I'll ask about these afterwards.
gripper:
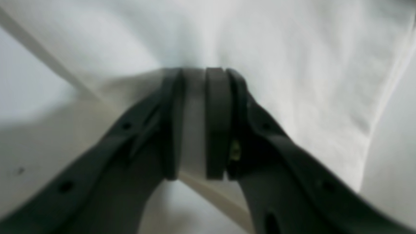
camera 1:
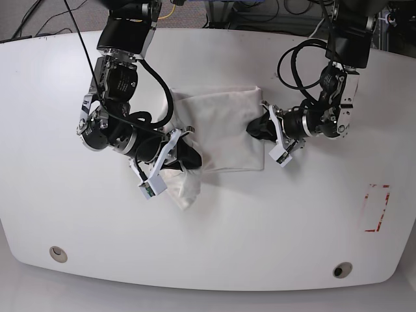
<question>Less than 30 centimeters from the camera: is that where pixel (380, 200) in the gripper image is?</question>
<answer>yes</answer>
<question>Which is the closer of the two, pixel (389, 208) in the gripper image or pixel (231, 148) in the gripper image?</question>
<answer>pixel (231, 148) in the gripper image</answer>
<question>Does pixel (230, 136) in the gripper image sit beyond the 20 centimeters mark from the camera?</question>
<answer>no</answer>
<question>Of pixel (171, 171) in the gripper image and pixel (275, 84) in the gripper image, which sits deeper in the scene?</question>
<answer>pixel (275, 84) in the gripper image</answer>
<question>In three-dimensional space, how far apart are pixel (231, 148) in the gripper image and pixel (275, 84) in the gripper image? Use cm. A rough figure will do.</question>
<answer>6 centimeters</answer>
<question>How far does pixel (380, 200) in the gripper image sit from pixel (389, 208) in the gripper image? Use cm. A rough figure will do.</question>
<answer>1 centimeter</answer>
